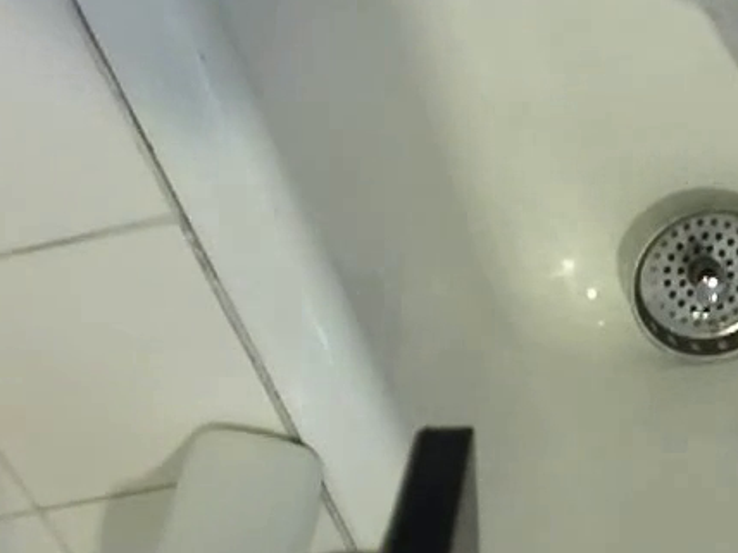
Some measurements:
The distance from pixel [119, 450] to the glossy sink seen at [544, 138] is 25 cm.
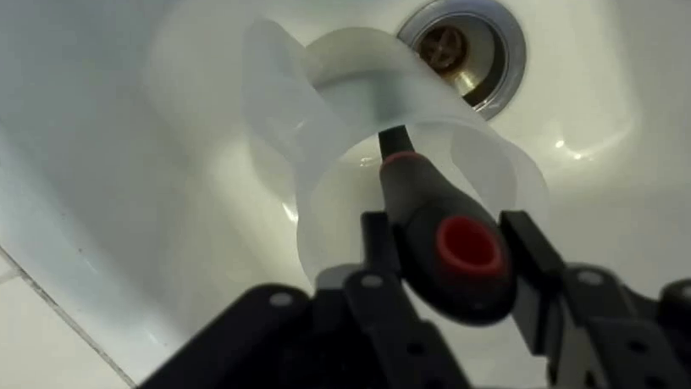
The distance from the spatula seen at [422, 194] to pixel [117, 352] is 24 cm.
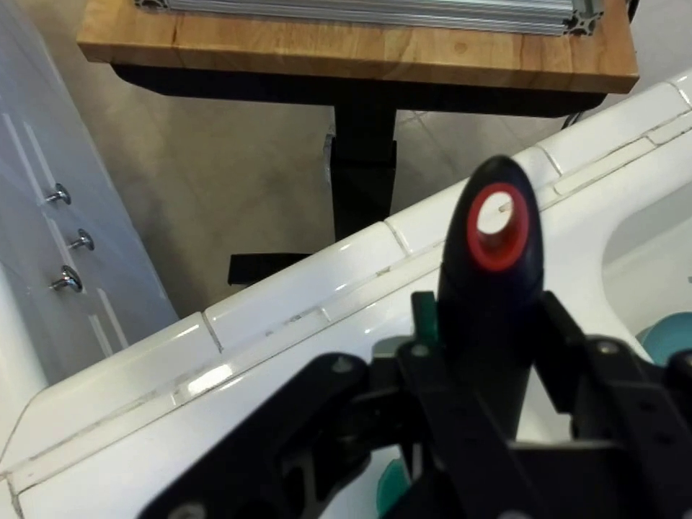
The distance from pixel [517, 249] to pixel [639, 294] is 56 cm.
